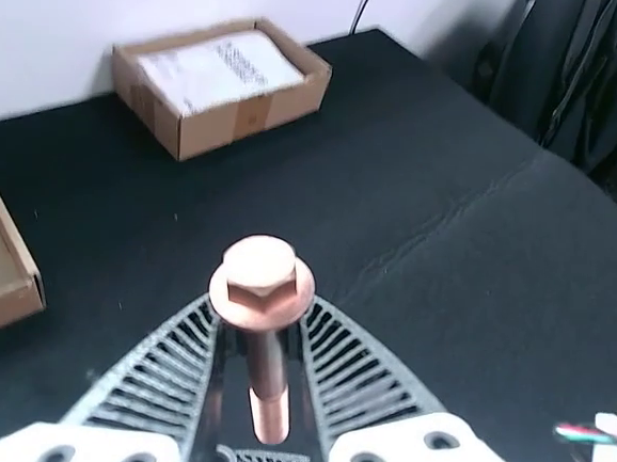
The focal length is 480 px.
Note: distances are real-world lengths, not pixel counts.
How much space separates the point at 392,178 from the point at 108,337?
0.36 m

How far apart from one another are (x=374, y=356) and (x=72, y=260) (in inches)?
14.98

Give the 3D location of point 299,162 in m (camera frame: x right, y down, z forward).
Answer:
(-0.011, -0.082, 0.579)

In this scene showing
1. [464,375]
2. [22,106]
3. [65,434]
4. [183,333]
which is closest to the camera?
[65,434]

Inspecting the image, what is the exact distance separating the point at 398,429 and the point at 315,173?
496 millimetres

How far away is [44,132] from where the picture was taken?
1.784ft

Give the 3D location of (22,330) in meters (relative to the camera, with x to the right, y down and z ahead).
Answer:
(-0.210, 0.073, 0.361)

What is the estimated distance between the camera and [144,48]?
0.59 meters

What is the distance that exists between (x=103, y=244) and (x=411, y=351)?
11.16 inches

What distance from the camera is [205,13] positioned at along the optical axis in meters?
0.62

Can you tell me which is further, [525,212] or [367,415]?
[525,212]

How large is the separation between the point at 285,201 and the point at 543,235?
0.971 ft

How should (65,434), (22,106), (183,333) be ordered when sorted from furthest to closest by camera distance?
(22,106) → (183,333) → (65,434)

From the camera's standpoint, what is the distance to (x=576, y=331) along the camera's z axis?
0.45m

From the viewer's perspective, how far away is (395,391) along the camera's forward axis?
0.09 m

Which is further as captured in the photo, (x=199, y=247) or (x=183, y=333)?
(x=199, y=247)

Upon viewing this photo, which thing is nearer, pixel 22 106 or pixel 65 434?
pixel 65 434

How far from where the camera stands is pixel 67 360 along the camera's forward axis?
1.143 ft

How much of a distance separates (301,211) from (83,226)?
21.0 cm

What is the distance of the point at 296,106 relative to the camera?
2.072 feet

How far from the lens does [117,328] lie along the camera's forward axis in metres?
0.37

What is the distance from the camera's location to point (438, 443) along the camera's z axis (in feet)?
0.27

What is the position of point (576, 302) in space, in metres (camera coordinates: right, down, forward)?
(0.263, 0.070, 0.473)
